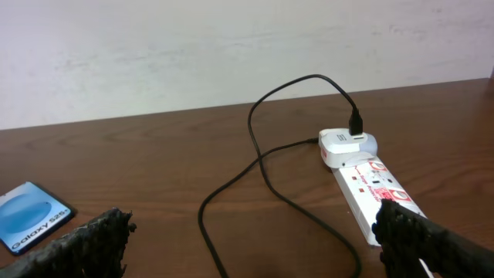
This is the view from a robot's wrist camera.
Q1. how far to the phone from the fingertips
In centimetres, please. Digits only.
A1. 39.5

